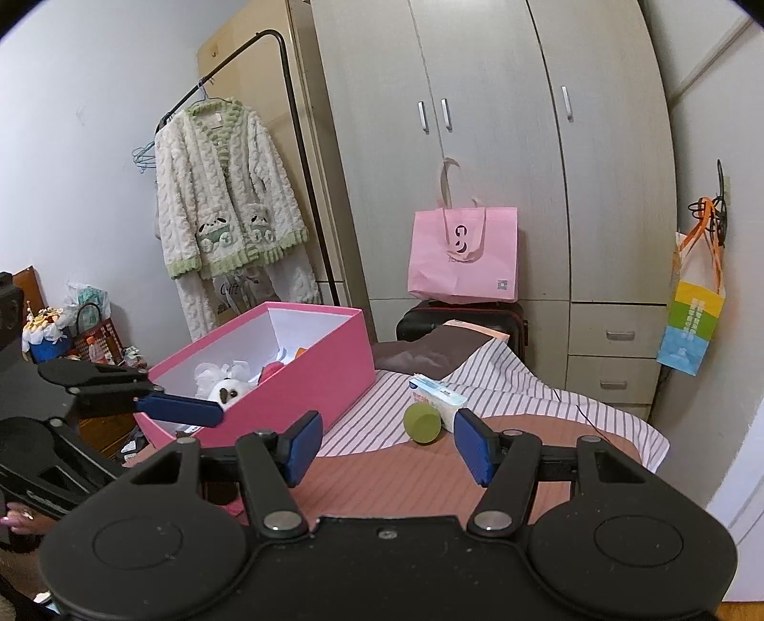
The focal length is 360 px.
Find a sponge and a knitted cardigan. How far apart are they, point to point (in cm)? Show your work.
Sponge: at (420, 419), depth ≈ 37.3 cm
Knitted cardigan: at (229, 212), depth ≈ 111.5 cm
Gap in the image plane ≈ 79.3 cm
Depth gap = 111.5 - 37.3 = 74.2 cm
Distance = √(gap in the image plane² + depth gap²) = √(79.3² + 74.2²) = 108.6 cm
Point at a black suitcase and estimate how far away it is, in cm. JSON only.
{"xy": [430, 313], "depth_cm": 104.9}
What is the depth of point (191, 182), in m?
1.005
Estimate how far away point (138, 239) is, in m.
1.361
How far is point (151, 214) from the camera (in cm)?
139.0
